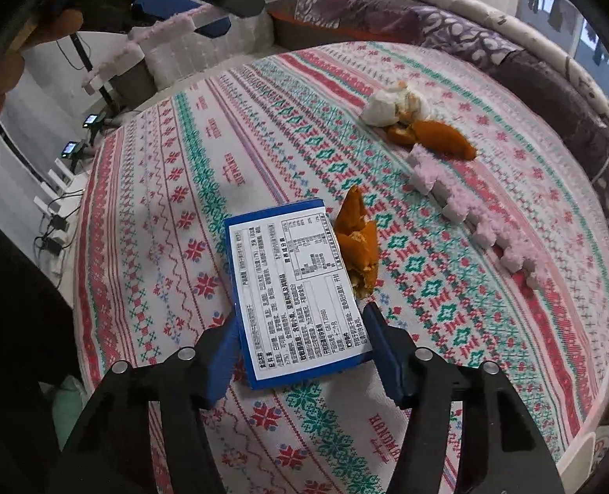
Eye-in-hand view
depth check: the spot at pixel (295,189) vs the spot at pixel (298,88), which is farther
the spot at pixel (298,88)
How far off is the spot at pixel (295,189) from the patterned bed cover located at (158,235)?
109 mm
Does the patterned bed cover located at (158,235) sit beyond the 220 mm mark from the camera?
nope
